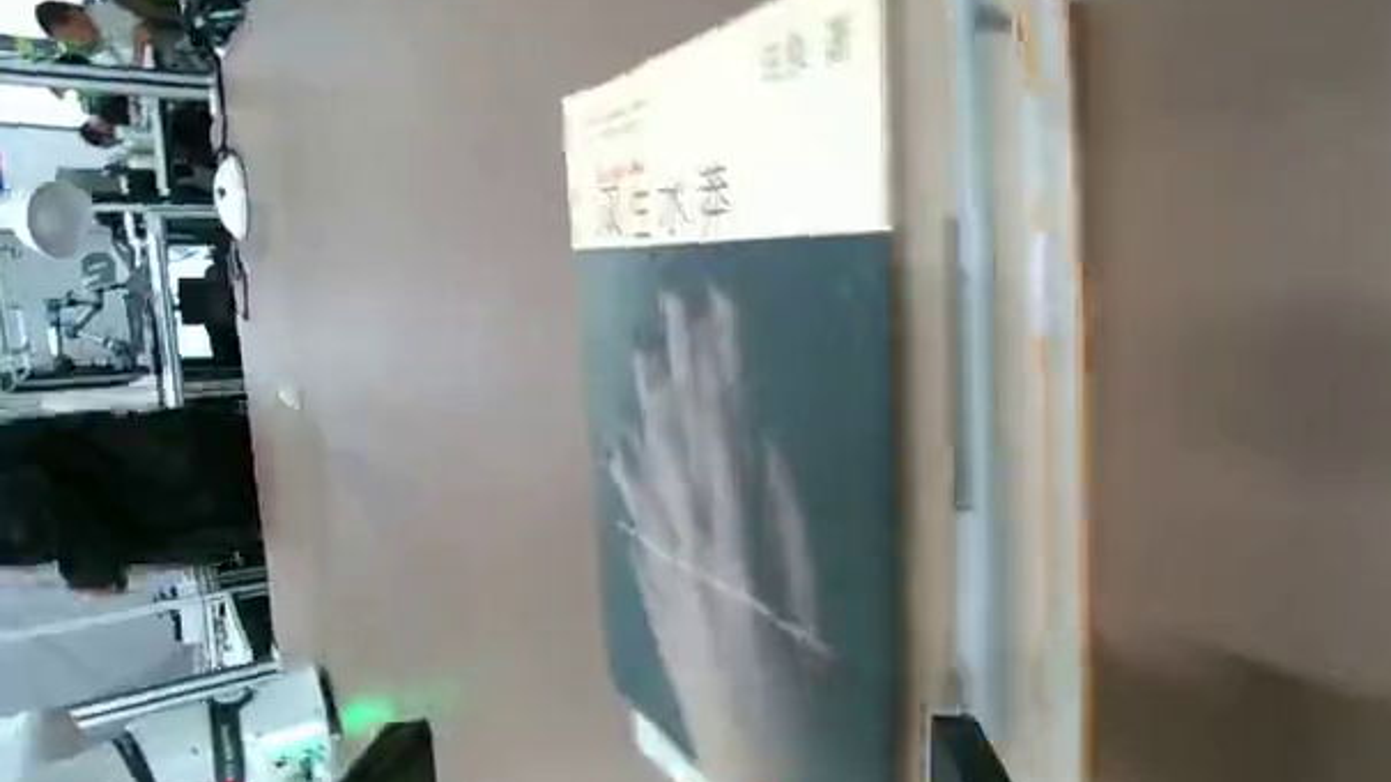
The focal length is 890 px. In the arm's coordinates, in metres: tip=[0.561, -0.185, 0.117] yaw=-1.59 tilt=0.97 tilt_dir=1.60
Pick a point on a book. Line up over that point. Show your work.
Book: pixel (831, 385)
Spot straight below the gripper: (933, 642)
Gap right in the image: about -0.020 m
Gap up in the image: about 0.055 m
Image right, in the arm's axes = (cos(yaw), sin(yaw)) = (cos(-1.59), sin(-1.59)) = (-0.019, -1.000)
Image up, in the arm's axes = (-sin(yaw), cos(yaw)) = (1.000, -0.019)
Move = gap right * image right + gap up * image up = -0.020 * (-0.019, -1.000) + 0.055 * (1.000, -0.019) = (0.055, 0.019) m
Goal = tip + move = (0.561, -0.185) + (0.055, 0.019) = (0.616, -0.166) m
Length of the move = sqrt(0.055^2 + 0.019^2) = 0.058 m
Lined up before moving (within 0.02 m)? 0.058 >= 0.02, so no
